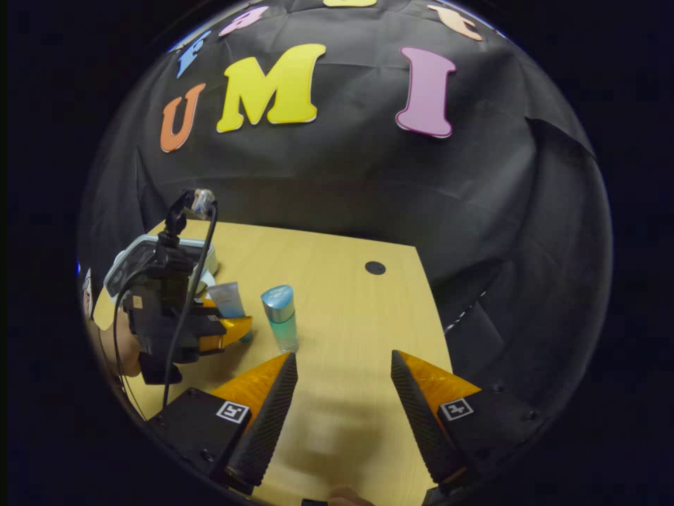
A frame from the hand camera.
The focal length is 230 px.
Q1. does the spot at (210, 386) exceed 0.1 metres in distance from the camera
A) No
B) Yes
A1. B

